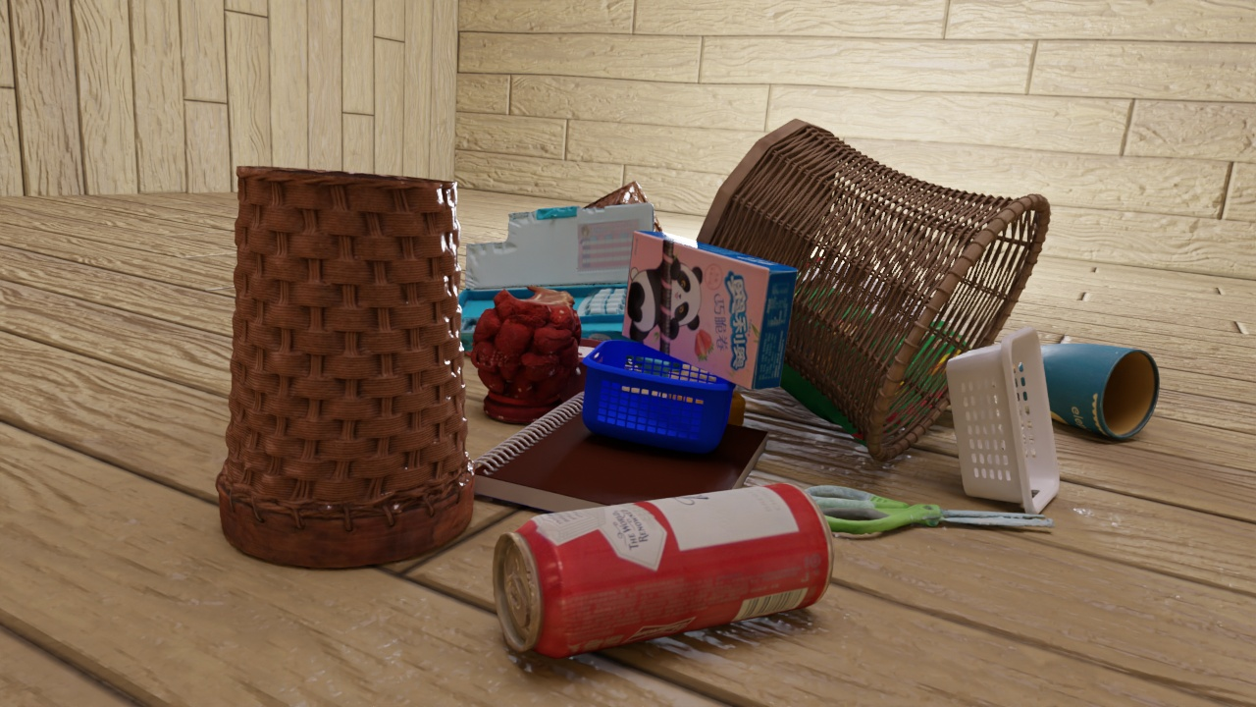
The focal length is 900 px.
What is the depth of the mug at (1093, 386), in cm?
87.5
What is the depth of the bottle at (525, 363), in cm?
78.0
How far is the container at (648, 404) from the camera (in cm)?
68.8
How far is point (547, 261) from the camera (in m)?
0.950
